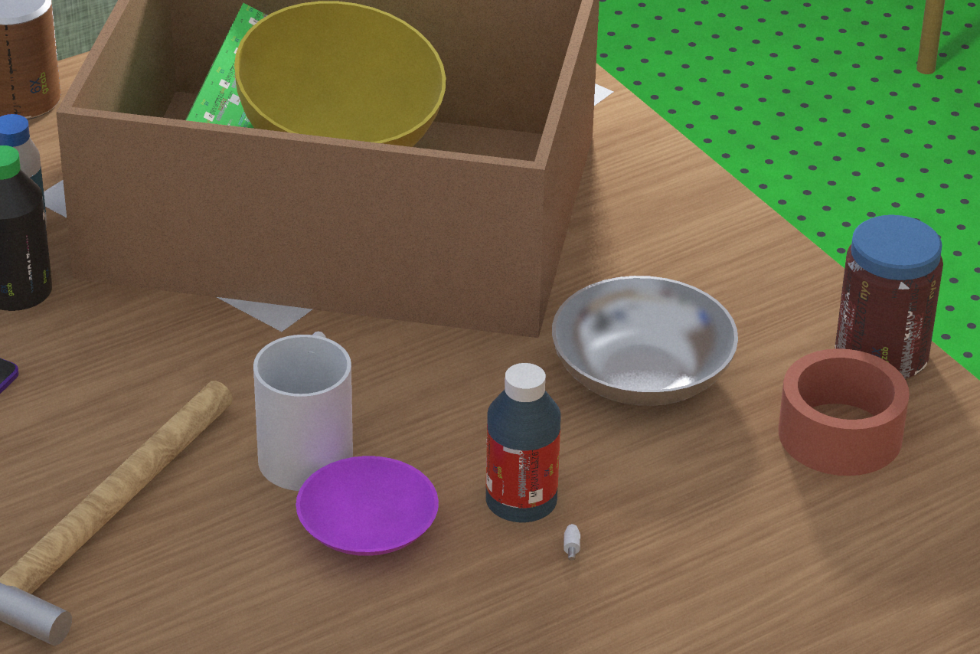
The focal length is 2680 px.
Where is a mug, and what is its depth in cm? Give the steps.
Location: (302, 407)
Edges: (300, 335), (307, 478)
Span in pixels = √((307 − 300)² + (478 − 335)²) = 143 px
True span ≈ 11.0 cm
Distance = focal length × true span / span in pixels = 2680 × 11.0 / 143 = 206.2 cm
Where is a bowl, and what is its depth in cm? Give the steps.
Location: (644, 339)
Edges: (553, 340), (737, 340)
Span in pixels = 737 − 553 = 184 px
True span ≈ 14.8 cm
Distance = focal length × true span / span in pixels = 2680 × 14.8 / 184 = 215.6 cm
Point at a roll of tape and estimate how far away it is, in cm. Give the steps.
Location: (838, 436)
Edges: (781, 403), (905, 421)
Span in pixels = √((905 − 781)² + (421 − 403)²) = 125 px
True span ≈ 9.7 cm
Distance = focal length × true span / span in pixels = 2680 × 9.7 / 125 = 208.0 cm
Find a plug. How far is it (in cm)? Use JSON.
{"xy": [572, 541], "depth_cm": 201.2}
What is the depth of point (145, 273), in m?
2.255
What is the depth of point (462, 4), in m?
2.380
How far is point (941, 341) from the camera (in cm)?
354.0
